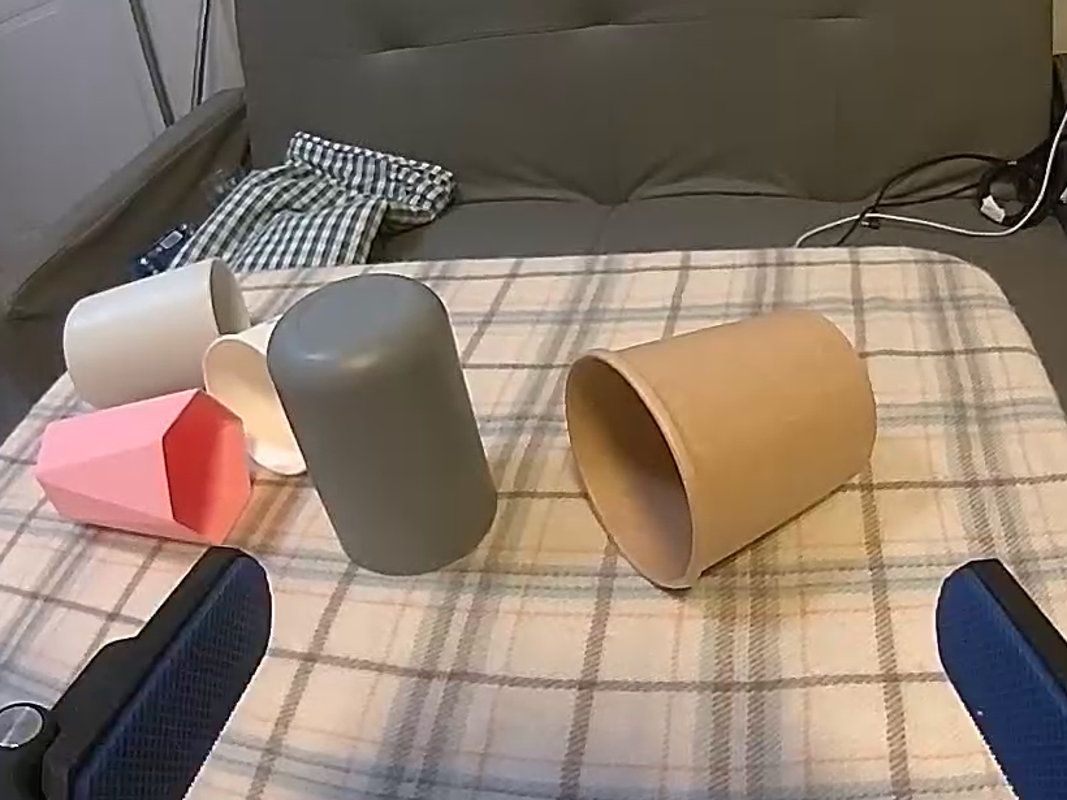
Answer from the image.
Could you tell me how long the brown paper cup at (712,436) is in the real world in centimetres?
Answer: Maybe 11.6 centimetres.
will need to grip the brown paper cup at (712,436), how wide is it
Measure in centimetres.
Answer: I'd put it at 7.4 centimetres.
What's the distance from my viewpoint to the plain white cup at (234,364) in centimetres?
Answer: It's 33.8 centimetres away.
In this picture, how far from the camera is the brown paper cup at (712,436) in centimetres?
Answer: About 24.4 centimetres.
